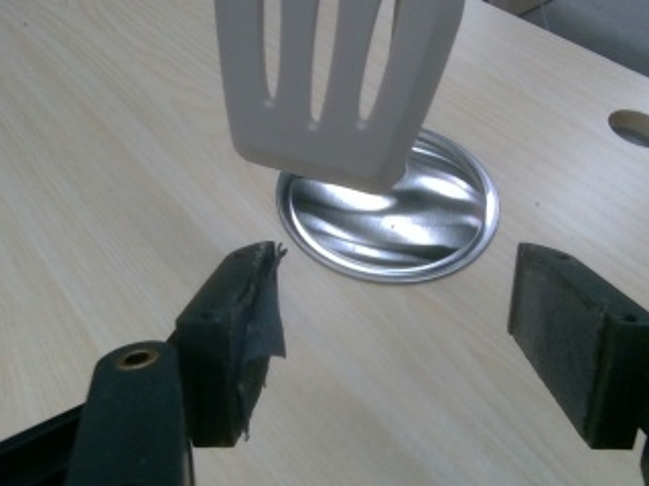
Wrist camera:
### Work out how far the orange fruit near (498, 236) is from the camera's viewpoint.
no orange fruit in view

### Find the spatula blade. Give the pixel, then the depth in cm.
(337, 86), 13.5 centimetres

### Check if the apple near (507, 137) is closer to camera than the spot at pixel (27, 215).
can't see any apple

### is the spot at pixel (341, 152) nearer to camera compared to the spot at pixel (426, 318)
yes

### What is the distance between the camera and the spot at pixel (252, 454)?
20.0 centimetres

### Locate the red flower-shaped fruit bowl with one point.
not in frame

